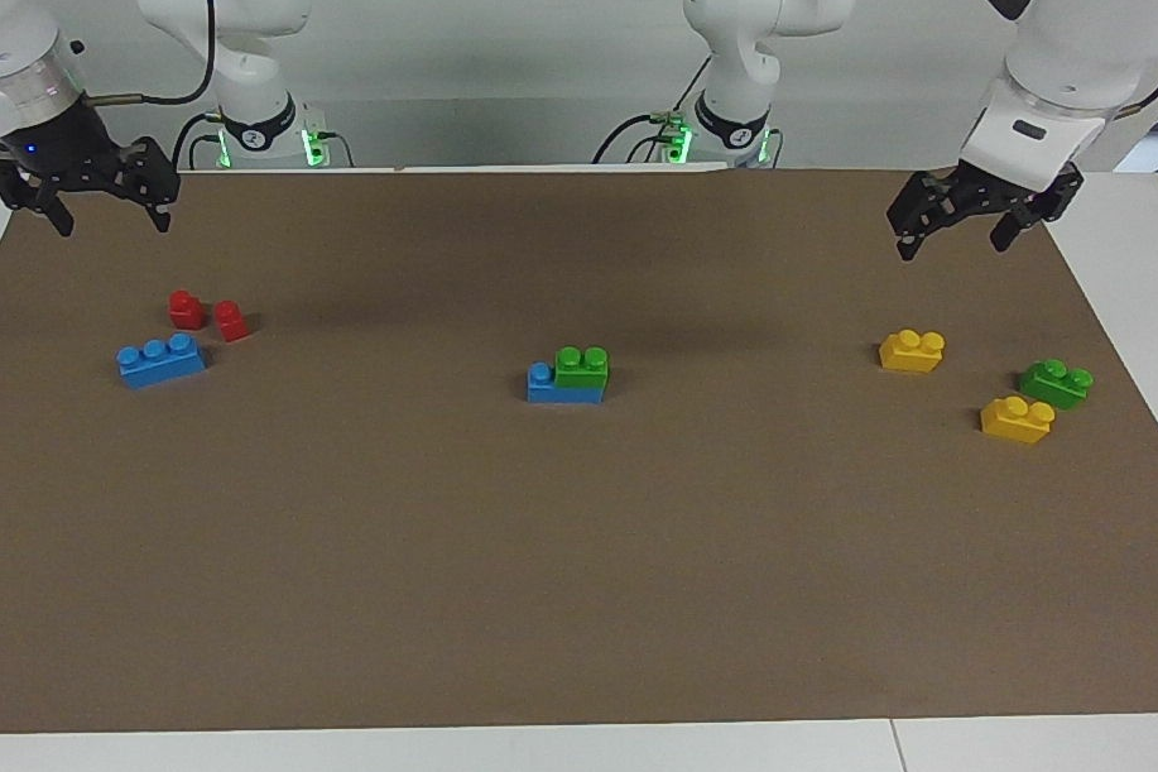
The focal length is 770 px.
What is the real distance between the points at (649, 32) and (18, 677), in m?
1.641
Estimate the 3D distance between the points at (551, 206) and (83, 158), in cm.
71.1
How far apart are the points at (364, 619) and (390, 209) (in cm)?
61.3
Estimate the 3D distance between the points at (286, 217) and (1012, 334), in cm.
105.8
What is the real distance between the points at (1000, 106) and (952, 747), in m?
0.627
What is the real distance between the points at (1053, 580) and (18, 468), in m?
1.216
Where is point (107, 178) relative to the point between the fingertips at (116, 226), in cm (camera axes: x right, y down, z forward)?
2.9, -3.3, -7.3
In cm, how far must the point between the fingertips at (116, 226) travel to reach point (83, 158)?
12.7
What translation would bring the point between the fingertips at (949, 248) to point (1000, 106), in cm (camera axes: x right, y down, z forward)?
-6.3, -8.9, -17.8
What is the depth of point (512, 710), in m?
0.788
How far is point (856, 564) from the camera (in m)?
0.881
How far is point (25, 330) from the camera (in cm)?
104.9
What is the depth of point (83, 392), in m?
0.995
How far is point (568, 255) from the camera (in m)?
1.143
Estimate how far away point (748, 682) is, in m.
0.808
